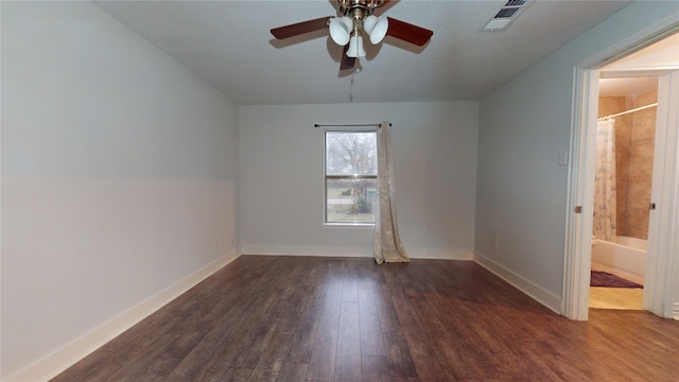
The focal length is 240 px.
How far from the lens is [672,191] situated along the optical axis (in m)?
1.95

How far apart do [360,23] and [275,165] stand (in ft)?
8.54

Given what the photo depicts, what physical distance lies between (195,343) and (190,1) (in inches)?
90.2

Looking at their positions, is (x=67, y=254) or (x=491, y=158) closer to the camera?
(x=67, y=254)

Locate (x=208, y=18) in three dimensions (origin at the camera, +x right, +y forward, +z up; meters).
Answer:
(-0.94, 1.75, 1.23)

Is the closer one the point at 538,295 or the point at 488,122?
the point at 538,295

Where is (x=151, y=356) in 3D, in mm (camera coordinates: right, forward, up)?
(-1214, 1577, -1063)

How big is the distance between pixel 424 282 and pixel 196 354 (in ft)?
7.26

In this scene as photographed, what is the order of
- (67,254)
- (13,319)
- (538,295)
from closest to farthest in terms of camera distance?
(13,319), (67,254), (538,295)

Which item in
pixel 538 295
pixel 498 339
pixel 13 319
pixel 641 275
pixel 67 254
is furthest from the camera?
pixel 641 275

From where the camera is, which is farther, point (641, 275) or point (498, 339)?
point (641, 275)

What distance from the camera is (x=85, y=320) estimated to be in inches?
62.1

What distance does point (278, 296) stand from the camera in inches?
94.1

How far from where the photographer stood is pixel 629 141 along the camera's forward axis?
3.44 metres

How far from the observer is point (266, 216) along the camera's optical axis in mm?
3764

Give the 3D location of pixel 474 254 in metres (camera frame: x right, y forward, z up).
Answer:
(1.95, 3.52, -0.91)

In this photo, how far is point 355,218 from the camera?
149 inches

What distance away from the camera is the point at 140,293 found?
1983 mm

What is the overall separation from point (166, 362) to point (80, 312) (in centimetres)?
64

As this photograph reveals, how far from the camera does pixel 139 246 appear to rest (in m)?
1.98

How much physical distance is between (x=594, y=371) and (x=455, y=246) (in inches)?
85.6

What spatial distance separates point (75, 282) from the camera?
1523 millimetres

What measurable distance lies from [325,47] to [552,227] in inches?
101
